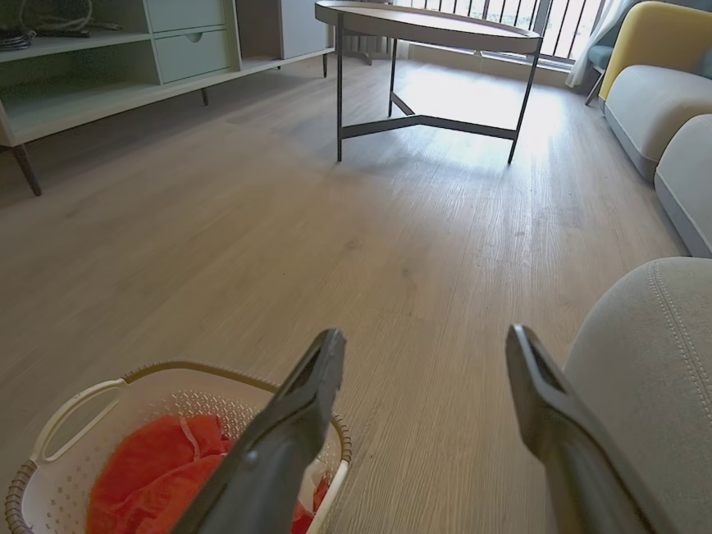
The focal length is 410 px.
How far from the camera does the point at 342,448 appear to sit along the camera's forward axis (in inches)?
17.73

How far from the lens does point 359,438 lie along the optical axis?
0.617 meters

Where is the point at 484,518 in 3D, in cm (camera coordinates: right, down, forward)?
(16.9, 33.7, 51.5)

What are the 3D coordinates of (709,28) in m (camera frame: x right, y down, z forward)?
(1.961, -1.349, 1.971)

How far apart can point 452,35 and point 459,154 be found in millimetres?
543

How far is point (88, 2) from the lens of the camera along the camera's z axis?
1.301 m

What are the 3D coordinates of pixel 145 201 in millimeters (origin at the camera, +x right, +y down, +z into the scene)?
(-584, -182, 1234)

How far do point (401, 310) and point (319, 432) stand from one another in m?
0.777

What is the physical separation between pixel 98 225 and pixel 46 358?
1.506ft

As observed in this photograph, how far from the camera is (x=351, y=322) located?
32.42 inches

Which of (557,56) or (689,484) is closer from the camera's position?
(689,484)

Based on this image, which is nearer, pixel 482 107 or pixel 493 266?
pixel 493 266

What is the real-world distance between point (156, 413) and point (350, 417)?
268mm

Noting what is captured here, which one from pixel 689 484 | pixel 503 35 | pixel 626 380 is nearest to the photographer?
pixel 689 484

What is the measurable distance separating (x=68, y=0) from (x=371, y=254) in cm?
122.1

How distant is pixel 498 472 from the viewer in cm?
56.6

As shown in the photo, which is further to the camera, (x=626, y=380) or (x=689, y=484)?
(x=626, y=380)

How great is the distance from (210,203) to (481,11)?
3327 mm

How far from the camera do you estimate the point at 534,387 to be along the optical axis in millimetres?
80

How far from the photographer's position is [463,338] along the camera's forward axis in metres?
0.789

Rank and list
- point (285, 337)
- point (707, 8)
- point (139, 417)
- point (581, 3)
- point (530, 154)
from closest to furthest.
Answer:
point (139, 417) < point (285, 337) < point (530, 154) < point (707, 8) < point (581, 3)

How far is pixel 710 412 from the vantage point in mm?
266

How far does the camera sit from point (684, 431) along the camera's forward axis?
276 millimetres
